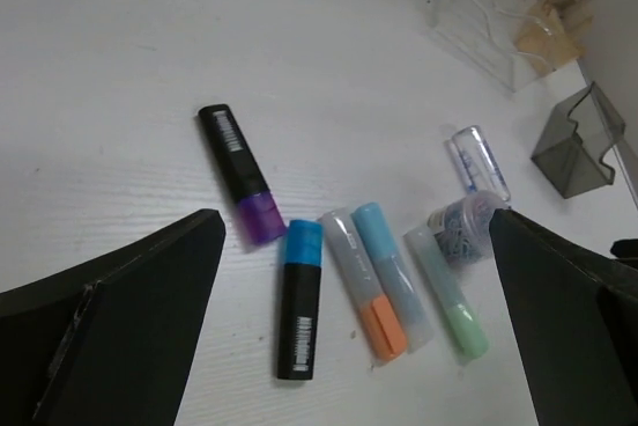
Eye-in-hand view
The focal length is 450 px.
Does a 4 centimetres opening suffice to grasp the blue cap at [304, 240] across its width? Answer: Yes.
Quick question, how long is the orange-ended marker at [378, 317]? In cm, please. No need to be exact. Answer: Lengthwise, the orange-ended marker at [378, 317] comes in at around 12 centimetres.
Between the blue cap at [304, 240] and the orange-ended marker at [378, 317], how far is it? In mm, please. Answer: Going straight from the orange-ended marker at [378, 317] to the blue cap at [304, 240] covers 79 millimetres.
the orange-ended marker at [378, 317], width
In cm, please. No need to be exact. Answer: To fit around the orange-ended marker at [378, 317], the fingers should spread 2 centimetres.
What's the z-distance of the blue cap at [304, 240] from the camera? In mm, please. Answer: The estimated depth of the blue cap at [304, 240] from the camera is 317 millimetres.
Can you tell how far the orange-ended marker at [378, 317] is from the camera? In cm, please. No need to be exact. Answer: The distance from the camera to the orange-ended marker at [378, 317] is 33 centimetres.
